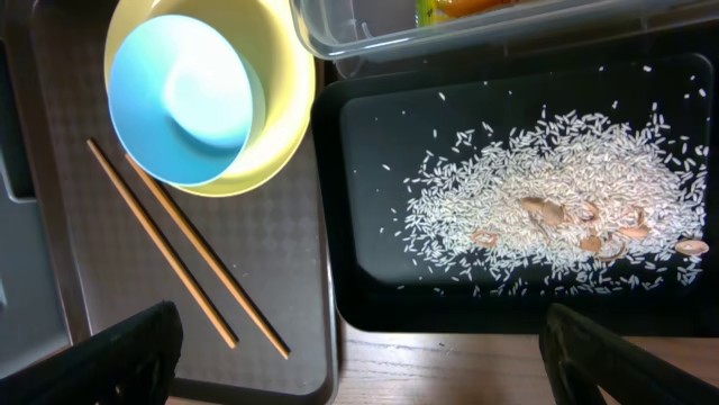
Determine, in the wrist camera frame, whether the TCP must shift up or down to point straight at the yellow plate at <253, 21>. Up
Determine, in the wrist camera frame, whether the TCP must shift up or down to point straight at the black tray at <553, 79>. Up
How far ahead of your fingertips is the yellow plate, counting only the way the gripper faces? Around 243 millimeters
